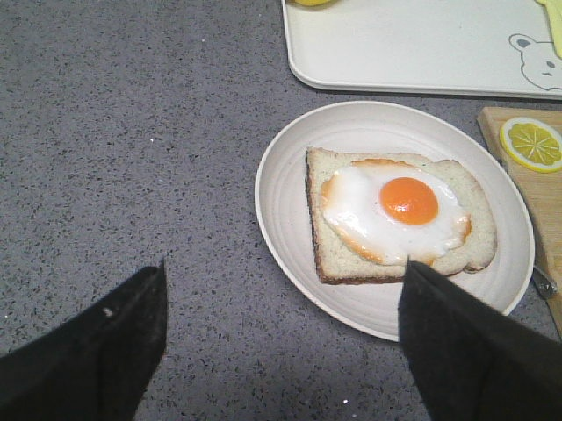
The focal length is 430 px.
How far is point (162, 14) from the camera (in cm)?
43.6
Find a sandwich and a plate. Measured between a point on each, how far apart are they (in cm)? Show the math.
Sandwich: pixel (399, 216), depth ≈ 29.8 cm
Plate: pixel (290, 210), depth ≈ 31.7 cm
Gap across the image ≈ 7.5 cm
Depth gap = 31.7 − 29.8 = 1.9 cm
Total distance = √(gap across the image² + depth gap²) = √(7.5² + 1.9²) = 7.7 cm
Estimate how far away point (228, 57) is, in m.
0.410
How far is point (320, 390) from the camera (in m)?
0.252
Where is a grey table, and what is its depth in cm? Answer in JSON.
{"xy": [131, 132], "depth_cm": 34.5}
